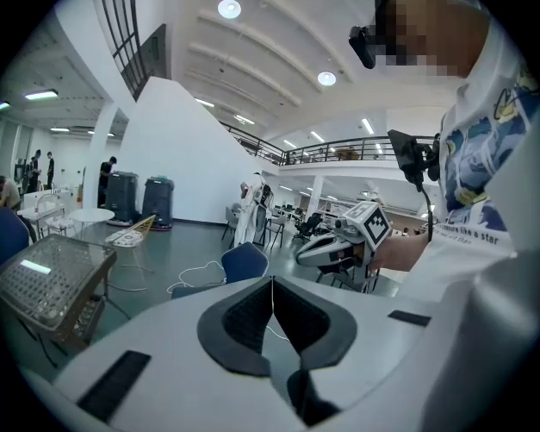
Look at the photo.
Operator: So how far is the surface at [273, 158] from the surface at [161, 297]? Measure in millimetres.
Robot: Best guess: 6712 millimetres.
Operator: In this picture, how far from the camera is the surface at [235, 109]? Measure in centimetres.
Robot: 610.2 centimetres, roughly.
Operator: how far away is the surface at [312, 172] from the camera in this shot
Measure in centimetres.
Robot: That's 471.5 centimetres.
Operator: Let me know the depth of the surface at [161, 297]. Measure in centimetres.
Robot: Close to 94.5 centimetres.
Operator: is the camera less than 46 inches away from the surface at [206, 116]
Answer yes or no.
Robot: no
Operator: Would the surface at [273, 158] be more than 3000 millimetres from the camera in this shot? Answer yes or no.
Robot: yes
